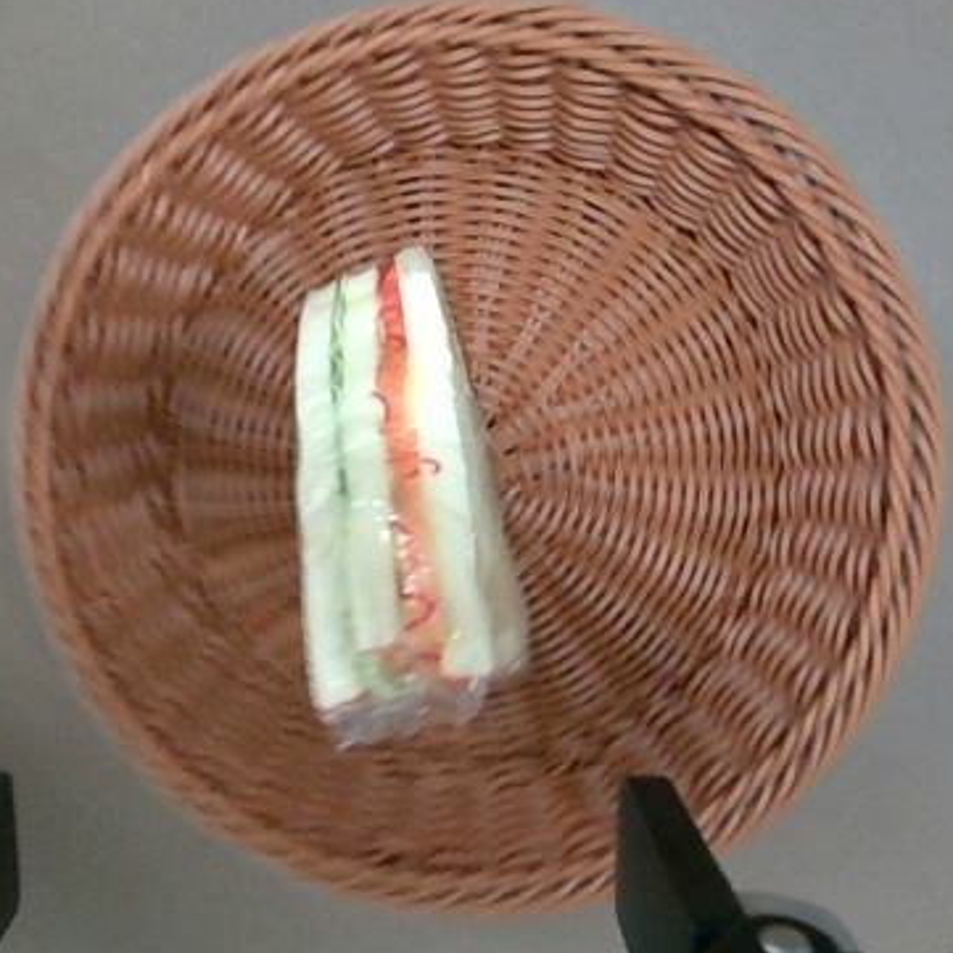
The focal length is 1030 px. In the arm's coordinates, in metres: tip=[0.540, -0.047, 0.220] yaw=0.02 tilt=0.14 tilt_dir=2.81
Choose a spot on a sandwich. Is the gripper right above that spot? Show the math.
Sandwich: at (399, 502)
Where the gripper would land: (401, 619)
Error right in the image: about -0.003 m
Error up in the image: about 0.026 m
Image right, in the arm's axes = (cos(yaw), sin(yaw)) = (cos(0.02), sin(0.02)) = (1.000, 0.020)
Image up, in the arm's axes = (-sin(yaw), cos(yaw)) = (-0.020, 1.000)
Move = error right * image right + error up * image up = -0.003 * (1.000, 0.020) + 0.026 * (-0.020, 1.000) = (-0.004, 0.026) m
New position = tip + move = (0.540, -0.047) + (-0.004, 0.026) = (0.536, -0.021) m
Distance to move = sqrt((-0.004)^2 + 0.026^2) = 0.026 m
Lined up (within 0.02 m)? 0.026 >= 0.02, so no
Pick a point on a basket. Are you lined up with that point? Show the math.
Basket: at (793, 294)
Where the gripper would land: (401, 619)
Error right in the image: about 0.114 m
Error up in the image: about 0.085 m
Image right, in the arm's axes = (cos(yaw), sin(yaw)) = (cos(0.02), sin(0.02)) = (1.000, 0.020)
Image up, in the arm's axes = (-sin(yaw), cos(yaw)) = (-0.020, 1.000)
Move = error right * image right + error up * image up = 0.114 * (1.000, 0.020) + 0.085 * (-0.020, 1.000) = (0.112, 0.087) m
New position = tip + move = (0.540, -0.047) + (0.112, 0.087) = (0.652, 0.040) m
Distance to move = sqrt(0.112^2 + 0.087^2) = 0.142 m
Lined up (within 0.02 m)? 0.142 >= 0.02, so no
